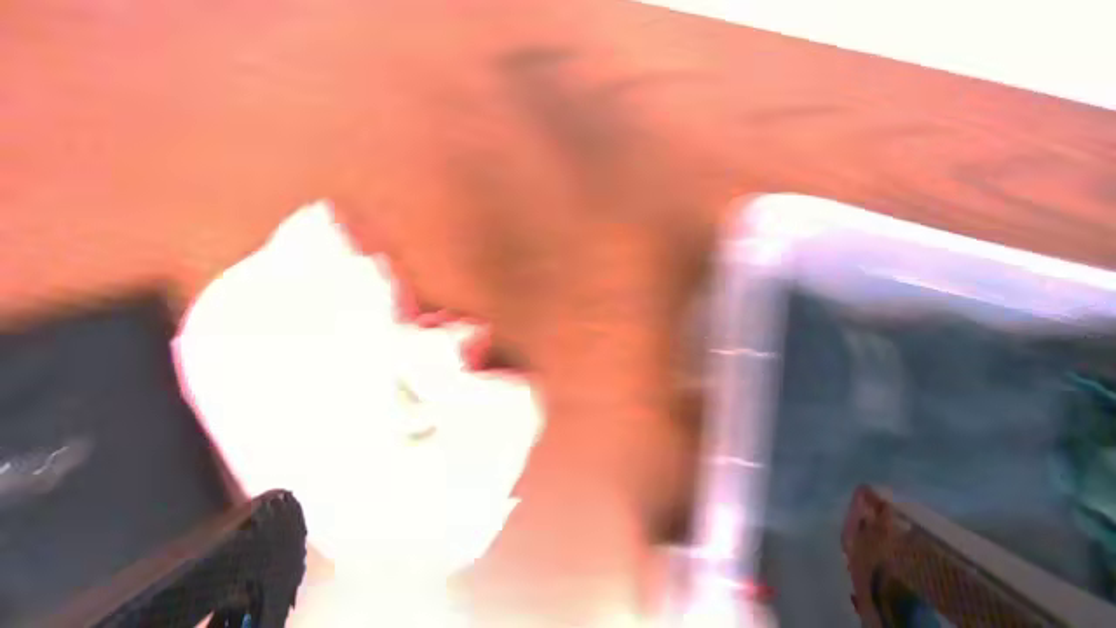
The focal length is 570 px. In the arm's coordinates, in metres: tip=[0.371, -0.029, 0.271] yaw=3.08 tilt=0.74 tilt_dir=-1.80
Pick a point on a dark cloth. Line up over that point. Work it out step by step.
Dark cloth: at (79, 463)
Where the gripper would land: (491, 484)
Offset right in the picture ≈ -0.227 m
Offset up in the picture ≈ 0.007 m
Picture right, in the arm's axes = (cos(yaw), sin(yaw)) = (cos(3.08), sin(3.08)) = (-0.998, 0.062)
Picture up, in the arm's axes = (-sin(yaw), cos(yaw)) = (-0.062, -0.998)
Move = offset right * picture right + offset up * picture up = -0.227 * (-0.998, 0.062) + 0.007 * (-0.062, -0.998) = (0.226, -0.021) m
Goal = tip + move = (0.371, -0.029) + (0.226, -0.021) = (0.597, -0.050) m
Distance to move = sqrt(0.226^2 + (-0.021)^2) = 0.227 m
Lined up to begin with (within 0.02 m)? 0.227 >= 0.02, so no
